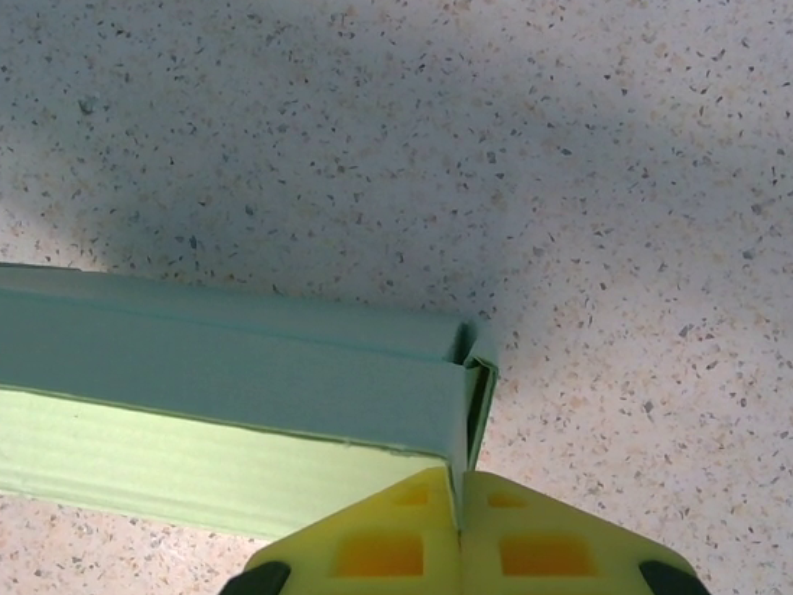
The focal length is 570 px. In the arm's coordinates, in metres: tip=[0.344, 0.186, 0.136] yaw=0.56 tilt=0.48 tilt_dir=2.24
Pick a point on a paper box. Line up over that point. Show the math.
Paper box: at (218, 410)
Spot straight below the gripper: (479, 387)
Gap right in the picture ≈ -0.034 m
Gap up in the picture ≈ 0.018 m (measured parallel to the ground, though from here the point appears below the landing spot)
Picture right, in the arm's axes = (cos(yaw), sin(yaw)) = (cos(0.56), sin(0.56)) = (0.847, 0.531)
Picture up, in the arm's axes = (-sin(yaw), cos(yaw)) = (-0.531, 0.847)
Move = gap right * picture right + gap up * picture up = -0.034 * (0.847, 0.531) + 0.018 * (-0.531, 0.847) = (-0.038, -0.003) m
Target = tip + move = (0.344, 0.186) + (-0.038, -0.003) = (0.306, 0.183) m
Distance to move = sqrt((-0.038)^2 + (-0.003)^2) = 0.038 m
Lined up before moving (within 0.02 m)? 0.038 >= 0.02, so no
